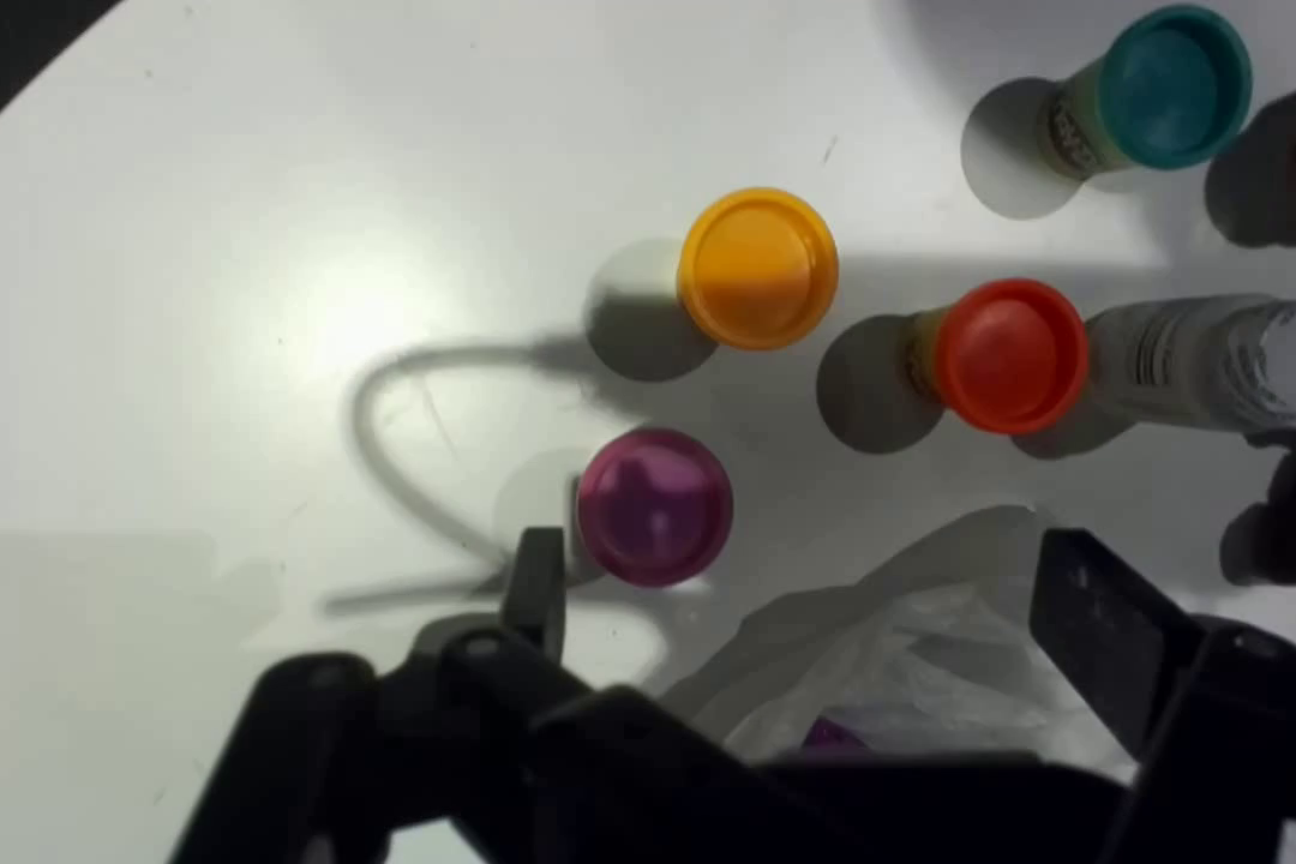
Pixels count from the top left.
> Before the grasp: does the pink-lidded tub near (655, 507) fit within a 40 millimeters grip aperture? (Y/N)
N
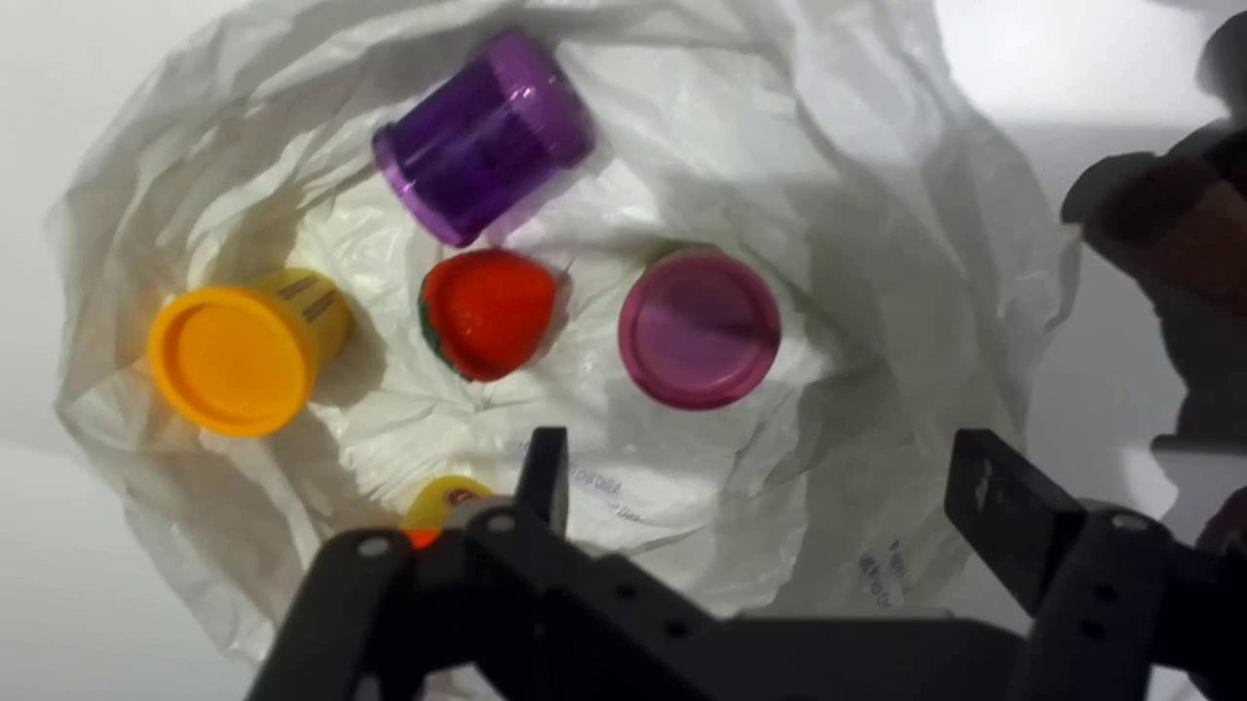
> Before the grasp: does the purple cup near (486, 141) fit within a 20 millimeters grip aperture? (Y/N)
N
